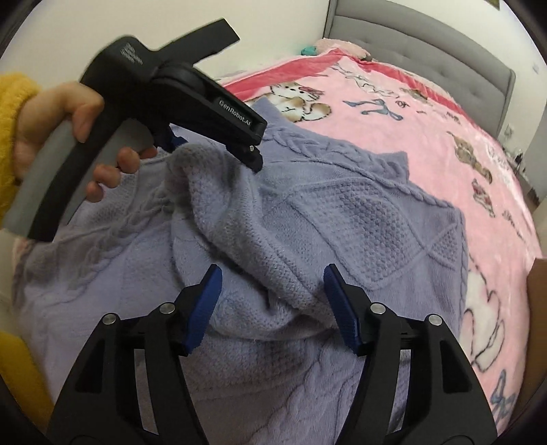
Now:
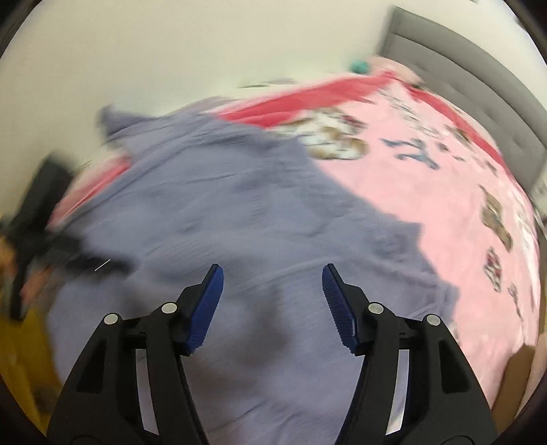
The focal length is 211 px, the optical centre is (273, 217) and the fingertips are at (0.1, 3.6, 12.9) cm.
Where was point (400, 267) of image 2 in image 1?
[401, 184]
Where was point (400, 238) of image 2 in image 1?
[390, 166]
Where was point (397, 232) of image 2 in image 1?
[386, 161]
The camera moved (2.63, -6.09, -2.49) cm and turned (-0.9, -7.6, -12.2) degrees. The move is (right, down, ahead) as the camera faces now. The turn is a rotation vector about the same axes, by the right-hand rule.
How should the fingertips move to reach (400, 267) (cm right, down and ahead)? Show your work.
Same point in image 1: (401, 184)
Lens distortion: too large to triangulate
Depth by eye ≈ 21.6 cm
Right of the camera ≈ 15.4 cm
Down from the camera ≈ 6.1 cm
From the fingertips = (right, down, depth) - fingertips = (15.4, 6.1, 21.6) - (0.1, 3.6, 12.9) = (15.3, 2.5, 8.7) cm
Between the fingers? no
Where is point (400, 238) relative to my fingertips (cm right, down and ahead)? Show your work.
Same point in image 1: (390, 166)
Lens distortion: too large to triangulate
Depth by eye ≈ 24.2 cm
Right of the camera ≈ 16.9 cm
Down from the camera ≈ 2.8 cm
From the fingertips = (right, down, depth) - fingertips = (16.9, 2.8, 24.2) - (0.1, 3.6, 12.9) = (16.8, -0.8, 11.3) cm
Between the fingers? no
